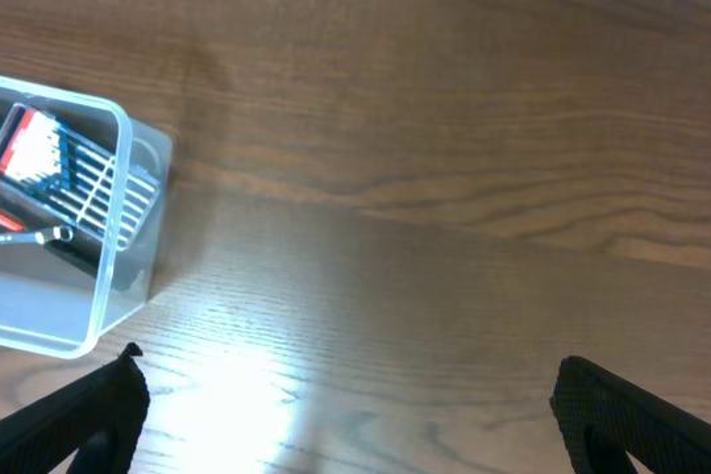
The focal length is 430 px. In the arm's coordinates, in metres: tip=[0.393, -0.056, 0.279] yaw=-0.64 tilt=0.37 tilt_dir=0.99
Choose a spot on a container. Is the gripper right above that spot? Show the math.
Container: at (15, 300)
Spot straight below the gripper: (356, 255)
Gap right in the picture ≈ -0.318 m
Gap up in the picture ≈ -0.045 m
Picture right, in the arm's axes = (cos(yaw), sin(yaw)) = (cos(-0.64), sin(-0.64)) = (0.802, -0.597)
Picture up, in the arm's axes = (-sin(yaw), cos(yaw)) = (0.597, 0.802)
Move = gap right × picture right + gap up × picture up = -0.318 × (0.802, -0.597) + (-0.045) × (0.597, 0.802) = (-0.282, 0.154) m
Target = tip + move = (0.393, -0.056) + (-0.282, 0.154) = (0.111, 0.098) m
Length of the move = √((-0.282)² + 0.154²) = 0.321 m
Lined up (within 0.02 m)? 0.321 ≥ 0.02, so no
